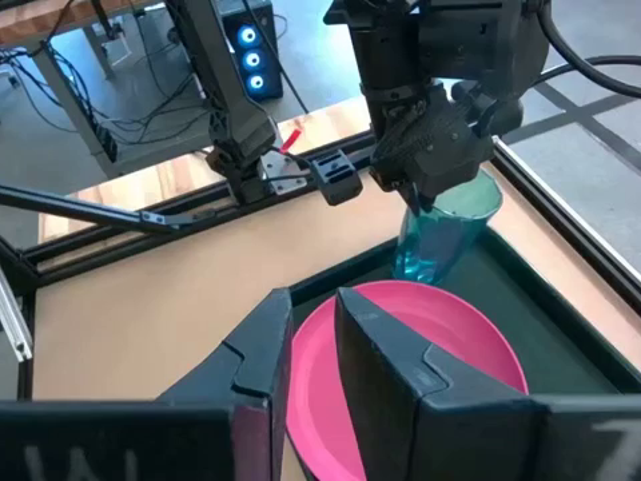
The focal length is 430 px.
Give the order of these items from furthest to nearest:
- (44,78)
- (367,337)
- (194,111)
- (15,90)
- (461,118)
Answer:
1. (15,90)
2. (194,111)
3. (44,78)
4. (461,118)
5. (367,337)

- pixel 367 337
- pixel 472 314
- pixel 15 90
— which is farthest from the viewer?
pixel 15 90

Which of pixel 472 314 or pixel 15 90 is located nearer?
pixel 472 314

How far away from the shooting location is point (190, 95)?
2024 millimetres

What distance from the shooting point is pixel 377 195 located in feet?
2.227

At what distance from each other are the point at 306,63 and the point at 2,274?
221.4 centimetres

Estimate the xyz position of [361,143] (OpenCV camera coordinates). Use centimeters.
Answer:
(6.5, -16.0, 72.8)

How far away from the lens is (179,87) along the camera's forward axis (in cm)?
204.4

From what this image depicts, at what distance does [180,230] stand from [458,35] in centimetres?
48.4

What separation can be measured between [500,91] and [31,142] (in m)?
2.523

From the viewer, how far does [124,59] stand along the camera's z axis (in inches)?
90.78

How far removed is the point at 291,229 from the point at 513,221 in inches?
12.37

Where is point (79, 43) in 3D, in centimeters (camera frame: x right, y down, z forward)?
(-142.7, -116.9, 244.0)

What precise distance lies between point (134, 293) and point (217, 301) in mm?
126

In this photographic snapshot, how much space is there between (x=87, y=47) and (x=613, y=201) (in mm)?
2768

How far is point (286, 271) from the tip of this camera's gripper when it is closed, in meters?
0.501

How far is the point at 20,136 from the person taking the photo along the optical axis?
2192mm

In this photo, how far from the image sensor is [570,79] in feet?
7.345

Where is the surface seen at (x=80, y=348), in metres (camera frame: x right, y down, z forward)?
(-0.322, 0.144, 0.557)

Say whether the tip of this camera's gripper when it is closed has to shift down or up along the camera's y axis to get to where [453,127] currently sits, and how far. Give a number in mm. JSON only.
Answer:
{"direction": "up", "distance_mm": 101}

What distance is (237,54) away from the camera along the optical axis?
2009 mm

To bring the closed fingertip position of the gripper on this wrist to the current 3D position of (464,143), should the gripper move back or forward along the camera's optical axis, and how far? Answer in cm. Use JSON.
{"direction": "forward", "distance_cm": 22.4}

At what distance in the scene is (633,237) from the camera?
1688mm

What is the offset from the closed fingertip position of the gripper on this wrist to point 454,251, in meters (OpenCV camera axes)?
(0.146, -0.006, 0.385)

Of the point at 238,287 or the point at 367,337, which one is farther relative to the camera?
the point at 238,287

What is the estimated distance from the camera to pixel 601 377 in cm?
50.2

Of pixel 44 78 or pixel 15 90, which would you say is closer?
pixel 44 78
